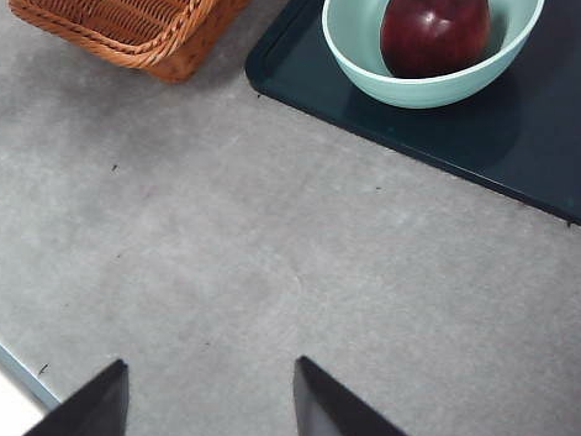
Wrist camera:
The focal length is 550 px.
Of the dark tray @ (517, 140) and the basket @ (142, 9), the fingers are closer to the dark tray.
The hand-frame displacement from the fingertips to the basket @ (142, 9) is 0.057m left, 0.086m up and 0.419m forward.
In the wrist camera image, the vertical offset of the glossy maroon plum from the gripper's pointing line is 0.074m up.
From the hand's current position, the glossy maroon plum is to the right.
